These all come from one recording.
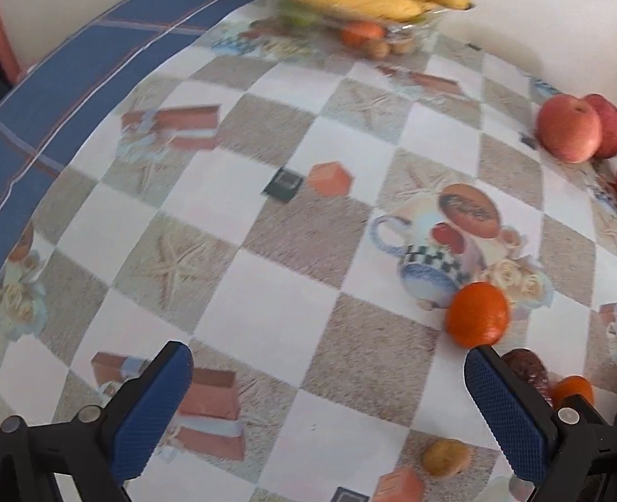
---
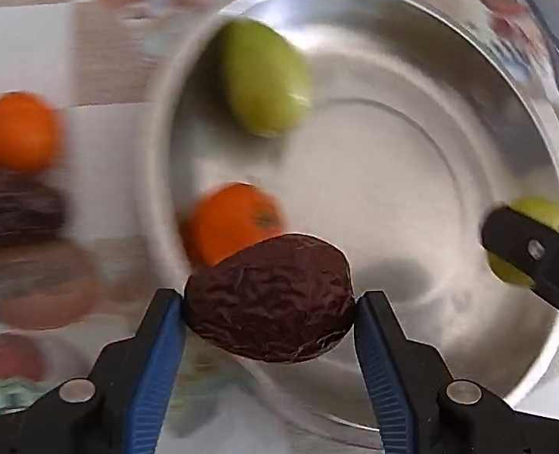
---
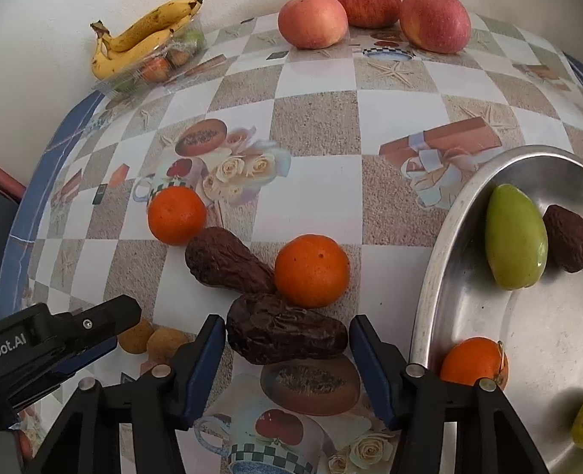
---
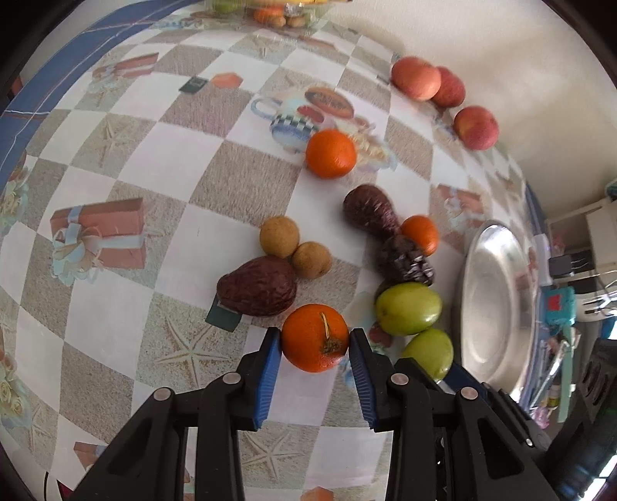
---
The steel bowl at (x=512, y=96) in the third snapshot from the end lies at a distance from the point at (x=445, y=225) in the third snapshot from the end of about 9.3 cm.
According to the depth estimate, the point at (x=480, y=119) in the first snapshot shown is 25.7 cm from the camera.
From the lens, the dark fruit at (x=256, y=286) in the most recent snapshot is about 12.1 cm away.
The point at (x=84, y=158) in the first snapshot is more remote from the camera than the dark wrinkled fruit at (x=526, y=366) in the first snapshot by 7.5 cm.
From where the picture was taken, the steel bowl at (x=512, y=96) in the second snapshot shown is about 25.3 cm away.
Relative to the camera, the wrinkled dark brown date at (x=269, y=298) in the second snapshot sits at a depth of 11.3 cm.
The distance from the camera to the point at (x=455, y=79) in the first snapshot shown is 28.8 cm.
